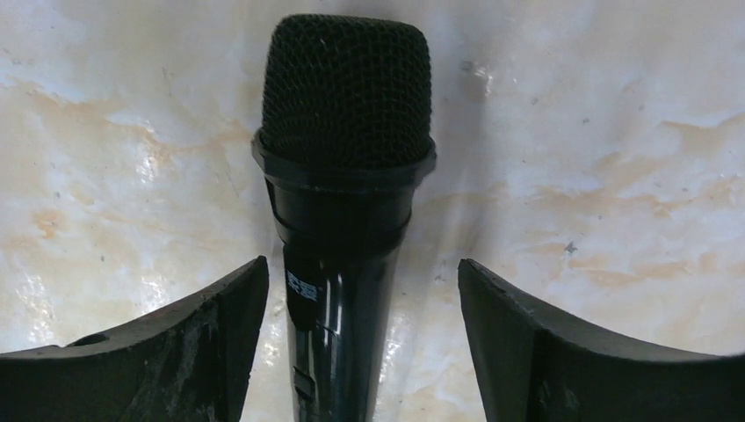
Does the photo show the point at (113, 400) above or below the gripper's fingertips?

below

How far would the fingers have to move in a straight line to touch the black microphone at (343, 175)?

~6.6 cm

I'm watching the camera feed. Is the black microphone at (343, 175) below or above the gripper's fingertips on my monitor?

above

